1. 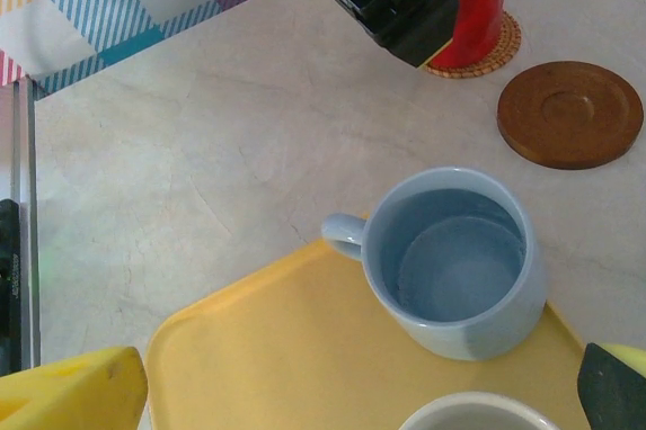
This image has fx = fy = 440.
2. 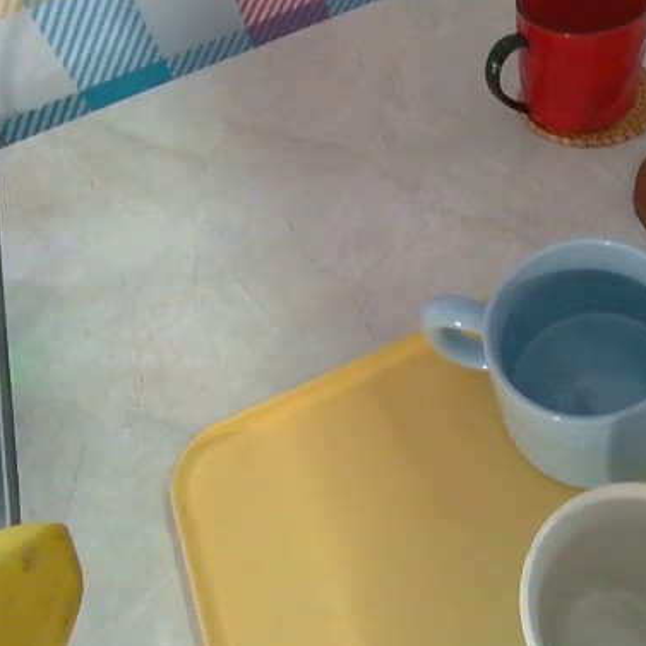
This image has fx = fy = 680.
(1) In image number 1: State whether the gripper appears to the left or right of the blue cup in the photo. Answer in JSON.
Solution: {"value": "left"}
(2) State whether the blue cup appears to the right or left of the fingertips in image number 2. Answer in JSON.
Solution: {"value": "right"}
